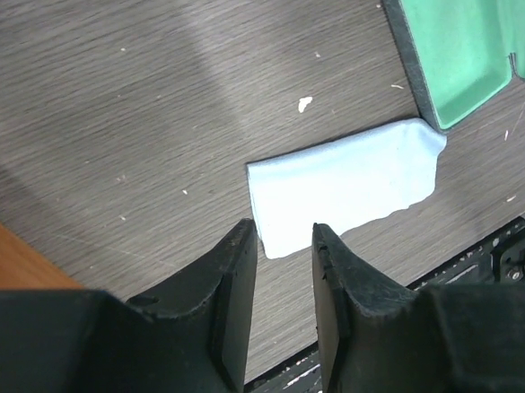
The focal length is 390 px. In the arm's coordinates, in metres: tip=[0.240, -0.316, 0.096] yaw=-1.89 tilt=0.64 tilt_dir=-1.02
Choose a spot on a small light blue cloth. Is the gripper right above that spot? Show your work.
Small light blue cloth: at (339, 182)
Going straight down, the gripper lands at: (222, 162)
Gap right in the image ≈ 0.076 m
Gap up in the image ≈ -0.026 m
Image right, in the arm's axes = (cos(yaw), sin(yaw)) = (cos(-1.89), sin(-1.89)) = (-0.314, -0.949)
Image up, in the arm's axes = (-sin(yaw), cos(yaw)) = (0.949, -0.314)
Move = gap right · image right + gap up · image up = 0.076 · (-0.314, -0.949) + (-0.026) · (0.949, -0.314) = (-0.049, -0.064) m
Goal = tip + move = (0.240, -0.316) + (-0.049, -0.064) = (0.191, -0.380) m
Length of the move = √((-0.049)² + (-0.064)²) = 0.081 m
Lined up (within 0.02 m)? 0.081 ≥ 0.02, so no
